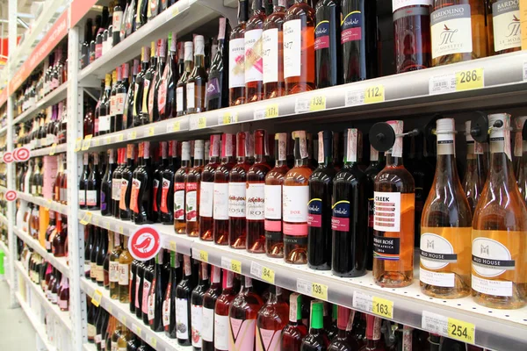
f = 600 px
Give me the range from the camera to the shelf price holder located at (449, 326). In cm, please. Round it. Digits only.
100
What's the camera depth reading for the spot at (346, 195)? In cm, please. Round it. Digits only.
114
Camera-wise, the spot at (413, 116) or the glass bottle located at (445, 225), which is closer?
glass bottle located at (445, 225)
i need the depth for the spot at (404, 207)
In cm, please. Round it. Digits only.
109
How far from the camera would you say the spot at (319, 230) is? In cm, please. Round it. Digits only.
119
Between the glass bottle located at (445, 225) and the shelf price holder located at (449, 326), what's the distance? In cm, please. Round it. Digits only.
17
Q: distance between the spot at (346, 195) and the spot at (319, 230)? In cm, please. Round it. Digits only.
10
